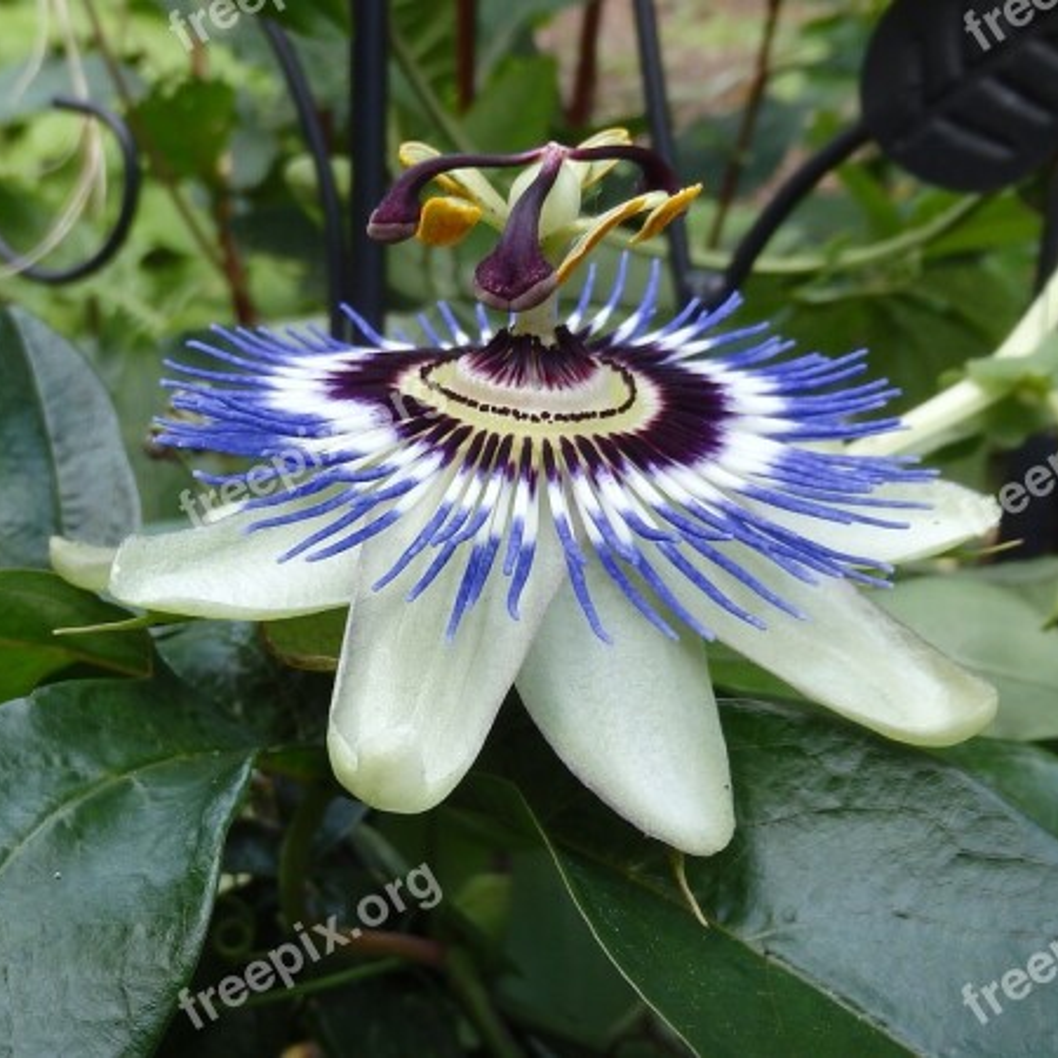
(1) Does the curved metal rod near (320, 168) or the white flower petal tip near (426, 675) sit farther from the camera?
Solution: The curved metal rod
(2) distance from the white petal near (854, 659) to the white flower petal tip near (426, 675) in mm?
Solution: 38 mm
(3) how wide the white flower petal tip near (426, 675) is in mm?
Solution: 15 mm
(4) depth of the white petal near (854, 659)
I need it in mm.
Solution: 215 mm
